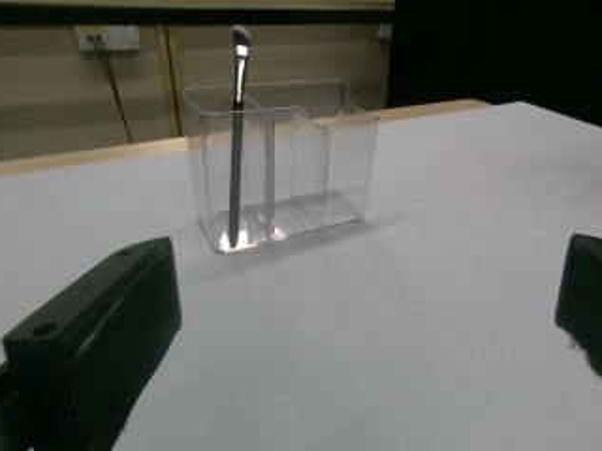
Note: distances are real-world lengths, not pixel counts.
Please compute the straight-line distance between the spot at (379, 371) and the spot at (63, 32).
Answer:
141.8 centimeters.
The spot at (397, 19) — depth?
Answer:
137.0 centimeters.
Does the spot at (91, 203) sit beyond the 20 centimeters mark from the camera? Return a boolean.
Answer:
True
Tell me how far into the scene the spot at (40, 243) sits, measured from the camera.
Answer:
30.1 centimeters.
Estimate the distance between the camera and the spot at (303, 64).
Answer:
172.1 centimeters.
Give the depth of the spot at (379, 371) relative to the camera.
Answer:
21.3 centimeters.
